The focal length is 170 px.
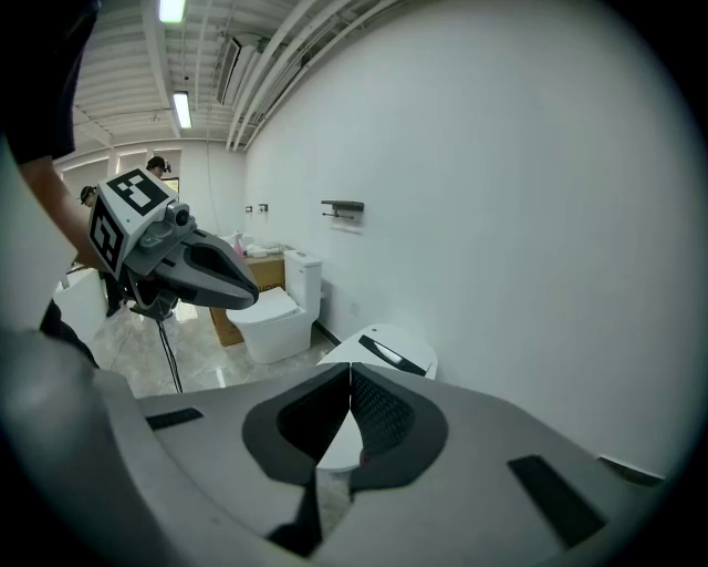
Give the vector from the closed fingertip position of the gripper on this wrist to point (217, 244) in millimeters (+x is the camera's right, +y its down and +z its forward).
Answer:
(-156, -96, 62)

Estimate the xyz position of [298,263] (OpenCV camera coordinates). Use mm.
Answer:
(-347, -109, 1045)

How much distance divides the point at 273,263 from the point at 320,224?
46.6 centimetres

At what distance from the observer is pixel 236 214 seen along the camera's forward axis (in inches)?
140.07

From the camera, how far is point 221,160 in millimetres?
2867

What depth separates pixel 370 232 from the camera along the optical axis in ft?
2.977

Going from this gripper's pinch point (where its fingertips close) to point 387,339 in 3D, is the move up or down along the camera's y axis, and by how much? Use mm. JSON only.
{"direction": "down", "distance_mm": 208}

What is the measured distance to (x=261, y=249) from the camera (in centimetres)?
136.1

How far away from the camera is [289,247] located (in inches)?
66.02

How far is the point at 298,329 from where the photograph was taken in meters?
1.115

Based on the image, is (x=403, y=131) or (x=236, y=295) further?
(x=403, y=131)

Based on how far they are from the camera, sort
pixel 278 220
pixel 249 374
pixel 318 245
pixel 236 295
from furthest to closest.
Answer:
1. pixel 278 220
2. pixel 318 245
3. pixel 249 374
4. pixel 236 295

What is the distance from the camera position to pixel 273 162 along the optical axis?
5.981ft

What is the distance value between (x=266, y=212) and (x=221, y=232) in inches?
92.47

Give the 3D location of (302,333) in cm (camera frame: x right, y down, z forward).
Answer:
(-36.1, 39.4, 116.6)

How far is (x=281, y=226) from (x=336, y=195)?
1.048 m

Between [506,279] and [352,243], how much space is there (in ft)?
2.646

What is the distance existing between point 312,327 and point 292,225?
1.029 m

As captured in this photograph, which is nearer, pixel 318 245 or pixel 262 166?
pixel 318 245

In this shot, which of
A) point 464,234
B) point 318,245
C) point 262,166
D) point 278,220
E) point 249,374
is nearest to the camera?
point 464,234

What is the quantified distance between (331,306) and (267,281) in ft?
1.771

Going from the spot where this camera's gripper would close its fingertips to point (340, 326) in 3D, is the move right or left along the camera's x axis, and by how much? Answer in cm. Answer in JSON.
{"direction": "left", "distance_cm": 8.5}

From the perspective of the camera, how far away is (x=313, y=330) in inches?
59.36

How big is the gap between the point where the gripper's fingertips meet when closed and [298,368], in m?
1.211

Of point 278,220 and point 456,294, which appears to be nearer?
point 456,294

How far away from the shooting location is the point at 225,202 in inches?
129.78

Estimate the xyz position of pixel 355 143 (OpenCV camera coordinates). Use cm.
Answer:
(2.2, -83.0, 85.4)
